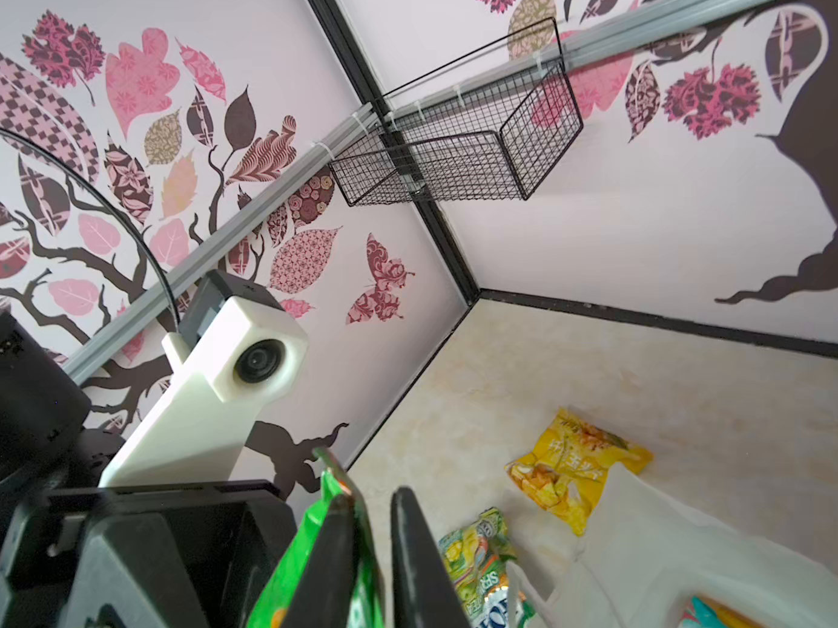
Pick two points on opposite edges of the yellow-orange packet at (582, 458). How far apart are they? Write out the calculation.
True span ≈ 12.6 cm
Edge pixels: (540, 505), (607, 432)
Apparent span = sqrt((607 - 540)^2 + (505 - 432)^2) = 99 px
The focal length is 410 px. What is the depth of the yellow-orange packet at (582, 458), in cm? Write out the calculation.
Distance from the camera = focal length * true span / apparent span = 410 * 12.6 / 99 = 52.2 cm
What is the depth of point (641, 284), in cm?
65.5
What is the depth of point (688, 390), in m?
0.54
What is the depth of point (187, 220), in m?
0.63
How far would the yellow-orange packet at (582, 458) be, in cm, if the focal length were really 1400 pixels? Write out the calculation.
Distance from the camera = focal length * true span / apparent span = 1400 * 12.6 / 99 = 178.2 cm
